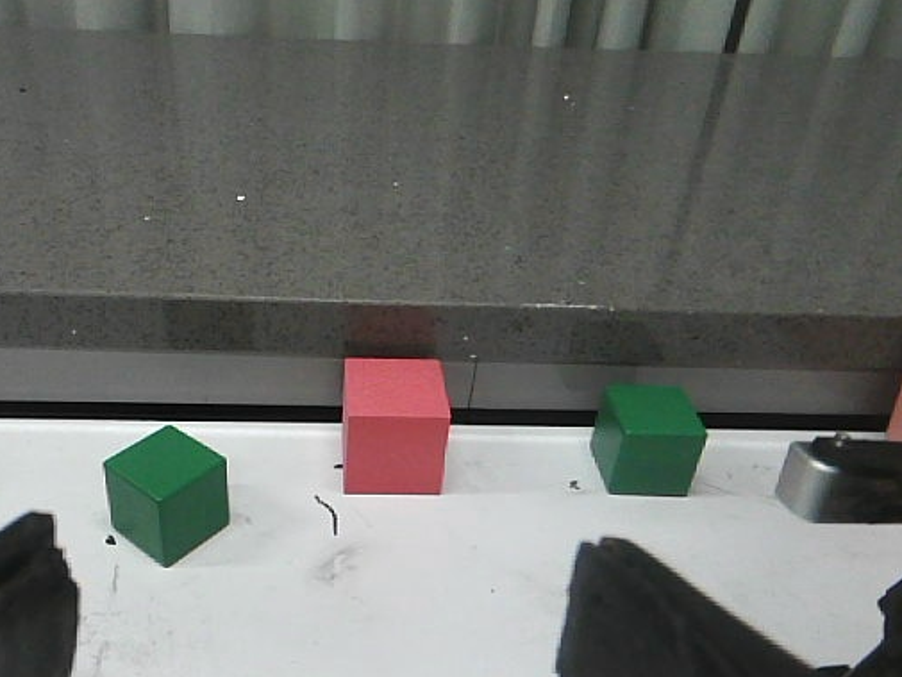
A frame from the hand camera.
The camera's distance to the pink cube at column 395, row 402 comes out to 50.5 centimeters.
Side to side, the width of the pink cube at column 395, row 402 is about 6.0 centimeters.
